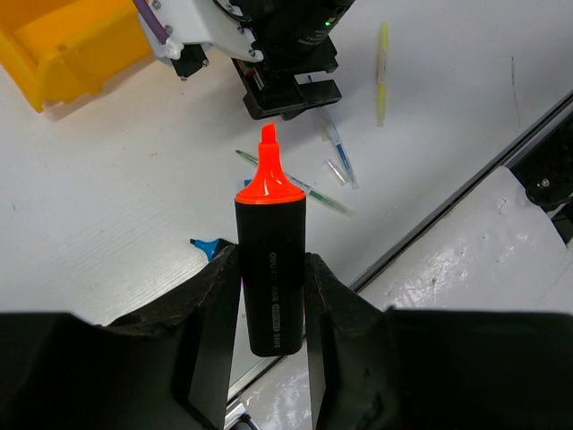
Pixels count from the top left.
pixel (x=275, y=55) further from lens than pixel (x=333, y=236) no
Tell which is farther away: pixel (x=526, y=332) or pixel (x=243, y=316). pixel (x=243, y=316)
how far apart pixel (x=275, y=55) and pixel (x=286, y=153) 13.4 centimeters
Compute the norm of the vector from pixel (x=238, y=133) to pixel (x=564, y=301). 42.8 centimeters
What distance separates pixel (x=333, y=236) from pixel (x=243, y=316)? 31.4 centimeters
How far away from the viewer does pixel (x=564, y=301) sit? 41.0 centimeters
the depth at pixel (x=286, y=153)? 39.6 centimeters
